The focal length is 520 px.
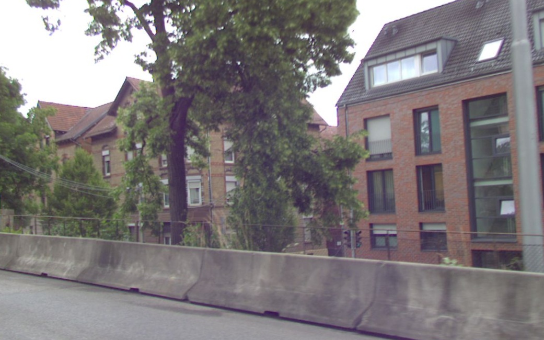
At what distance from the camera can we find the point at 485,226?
1014 inches

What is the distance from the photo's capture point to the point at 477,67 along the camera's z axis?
80.8ft

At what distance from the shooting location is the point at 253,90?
1128cm

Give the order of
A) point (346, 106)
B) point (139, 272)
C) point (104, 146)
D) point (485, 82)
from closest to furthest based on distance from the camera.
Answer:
point (139, 272) < point (485, 82) < point (346, 106) < point (104, 146)

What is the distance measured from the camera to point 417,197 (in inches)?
1035

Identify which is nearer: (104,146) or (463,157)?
(463,157)

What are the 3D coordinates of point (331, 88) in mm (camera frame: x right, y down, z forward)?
(1767, -2390, 16072)

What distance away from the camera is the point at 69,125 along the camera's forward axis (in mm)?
54682

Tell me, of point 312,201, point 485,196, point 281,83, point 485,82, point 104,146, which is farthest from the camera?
point 104,146

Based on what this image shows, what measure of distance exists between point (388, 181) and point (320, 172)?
16.3 m

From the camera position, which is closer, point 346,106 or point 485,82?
point 485,82

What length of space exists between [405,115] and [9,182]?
2053cm

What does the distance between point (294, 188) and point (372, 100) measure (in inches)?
582

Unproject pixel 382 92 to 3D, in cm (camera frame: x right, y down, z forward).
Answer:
(577, -391, 2789)

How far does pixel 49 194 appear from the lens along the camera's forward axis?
2769cm

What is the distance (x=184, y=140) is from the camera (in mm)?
13808

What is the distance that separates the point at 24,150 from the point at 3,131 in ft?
4.82

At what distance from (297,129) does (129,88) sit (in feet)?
110

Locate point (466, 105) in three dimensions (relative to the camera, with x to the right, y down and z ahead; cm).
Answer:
(910, -290, 2515)

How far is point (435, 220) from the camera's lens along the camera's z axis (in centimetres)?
2564

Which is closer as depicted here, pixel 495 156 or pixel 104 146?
pixel 495 156

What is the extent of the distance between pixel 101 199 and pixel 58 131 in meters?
31.1

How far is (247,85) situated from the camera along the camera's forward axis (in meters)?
11.3
